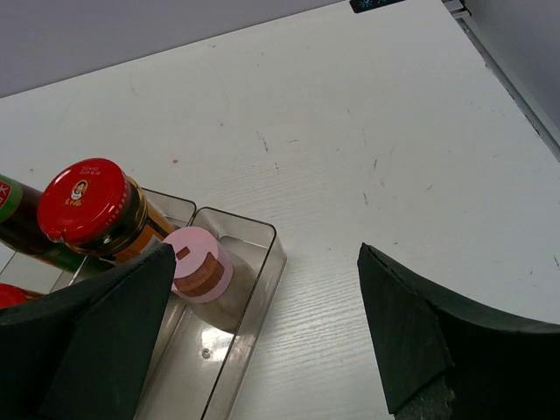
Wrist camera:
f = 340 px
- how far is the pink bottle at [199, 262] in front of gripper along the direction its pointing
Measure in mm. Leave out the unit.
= 36
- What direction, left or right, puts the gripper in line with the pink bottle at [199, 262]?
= left
